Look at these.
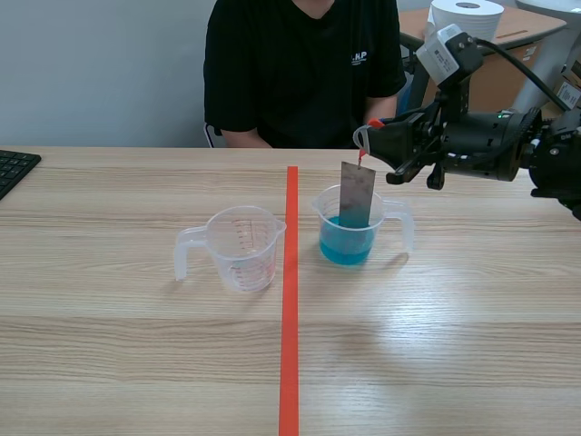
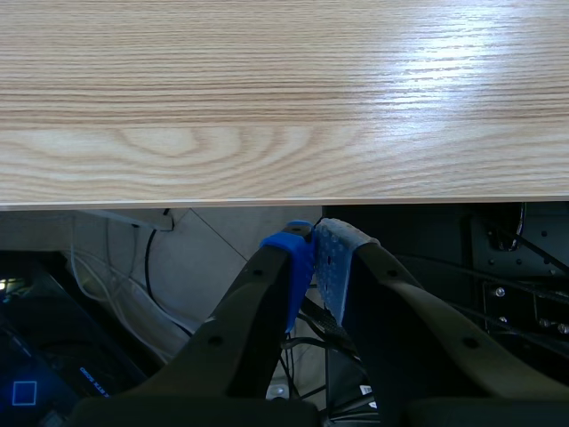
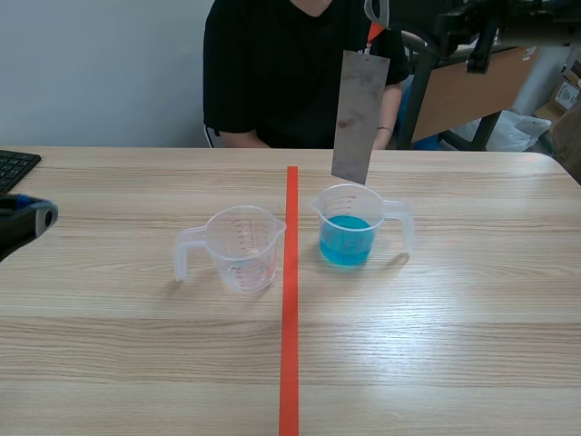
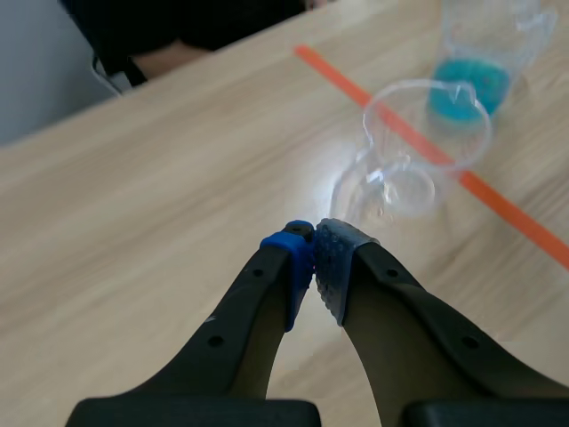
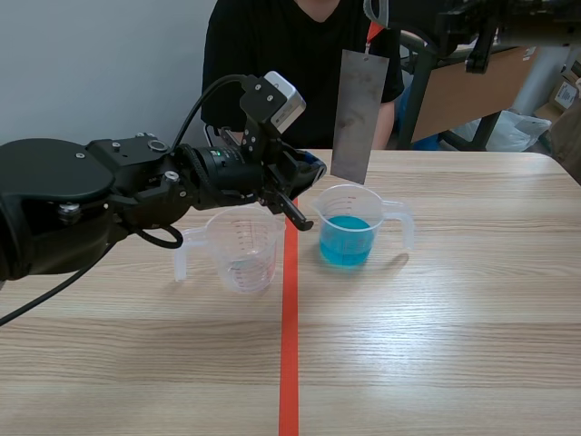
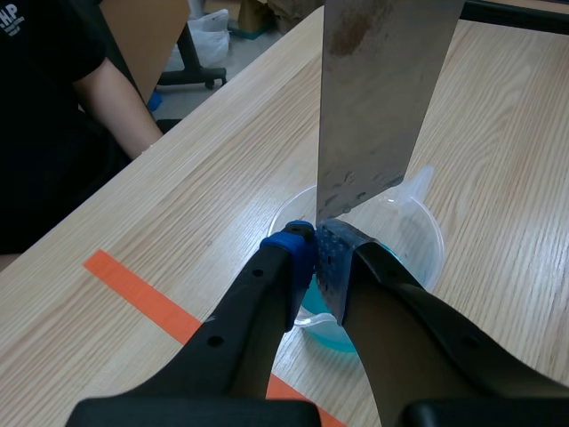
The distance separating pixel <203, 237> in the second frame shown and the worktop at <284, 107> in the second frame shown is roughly 76.8 cm.
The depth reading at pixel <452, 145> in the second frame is 16.0 cm.
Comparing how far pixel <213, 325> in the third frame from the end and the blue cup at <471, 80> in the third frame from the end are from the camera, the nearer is pixel <213, 325> in the third frame from the end.
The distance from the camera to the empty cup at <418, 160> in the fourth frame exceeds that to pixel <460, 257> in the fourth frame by 5.9 cm.
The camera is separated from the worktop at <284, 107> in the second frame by 16.2 cm.
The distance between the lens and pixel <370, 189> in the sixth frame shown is 14.2 cm.
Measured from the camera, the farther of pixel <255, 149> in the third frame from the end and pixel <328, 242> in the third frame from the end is pixel <255, 149> in the third frame from the end.
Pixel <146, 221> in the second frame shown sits 73.8 cm from the camera.
